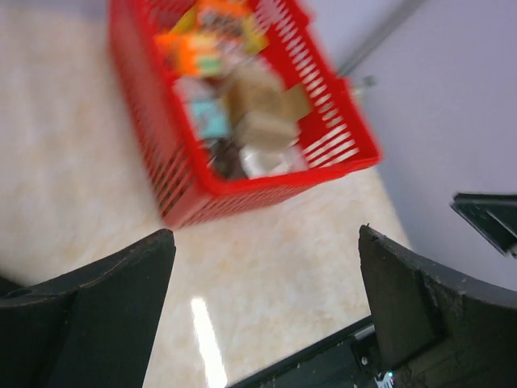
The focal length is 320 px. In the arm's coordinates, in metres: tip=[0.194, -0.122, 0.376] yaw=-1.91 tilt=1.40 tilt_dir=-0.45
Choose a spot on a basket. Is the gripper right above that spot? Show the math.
Basket: pixel (338, 145)
Spot straight below the gripper: (124, 318)
Error right in the picture: about 0.260 m
Error up in the picture: about 0.278 m
Picture right, in the arm's axes = (cos(yaw), sin(yaw)) = (cos(-1.91), sin(-1.91)) = (-0.333, -0.943)
Picture up, in the arm's axes = (-sin(yaw), cos(yaw)) = (0.943, -0.333)
Move = error right * picture right + error up * picture up = 0.260 * (-0.333, -0.943) + 0.278 * (0.943, -0.333) = (0.176, -0.338) m
Target = tip + move = (0.194, -0.122) + (0.176, -0.338) = (0.370, -0.460) m
Distance to move = sqrt(0.176^2 + (-0.338)^2) = 0.381 m
Lined up (within 0.02 m)? 0.381 >= 0.02, so no
